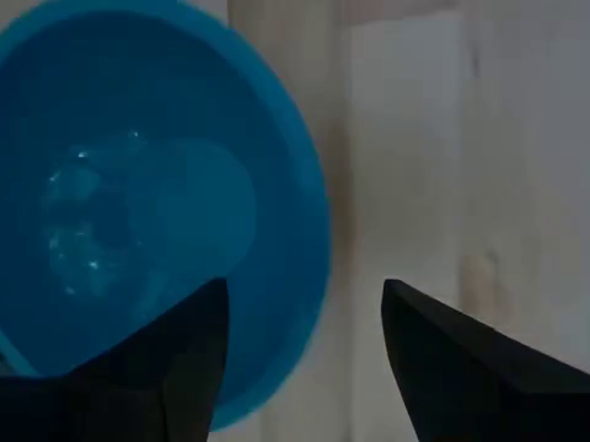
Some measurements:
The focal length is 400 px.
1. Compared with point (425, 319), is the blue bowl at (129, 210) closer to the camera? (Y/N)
N.
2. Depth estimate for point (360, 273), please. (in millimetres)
173 mm.
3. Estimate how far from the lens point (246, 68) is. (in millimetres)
100 mm.
